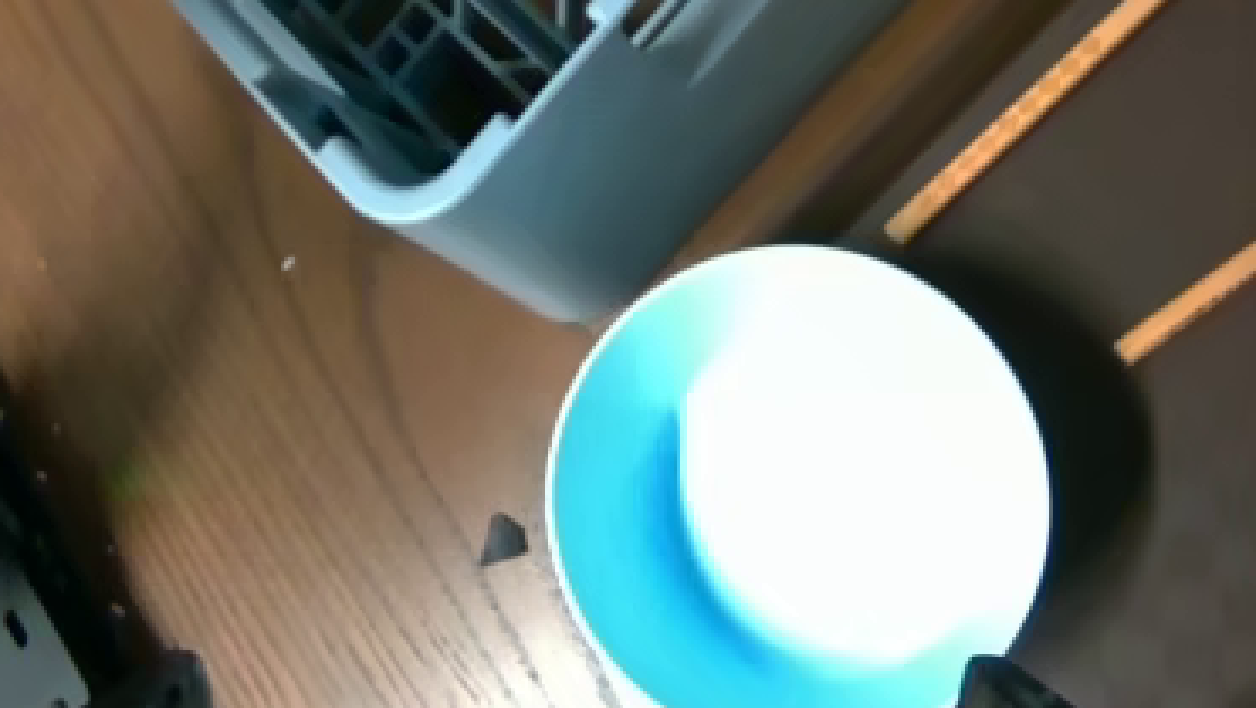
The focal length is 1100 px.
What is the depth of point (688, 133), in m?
0.290
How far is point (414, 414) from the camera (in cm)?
36.1
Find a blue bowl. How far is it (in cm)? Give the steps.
Pixel: (807, 313)
Edges: (630, 684), (962, 317)
Span in the image = sqrt((962 - 630)^2 + (684 - 317)^2) = 495 px
Real span: about 11.8 cm
Depth = focal length * real span / span in the image = 1100 * 11.8 / 495 = 26.2 cm
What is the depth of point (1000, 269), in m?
0.291
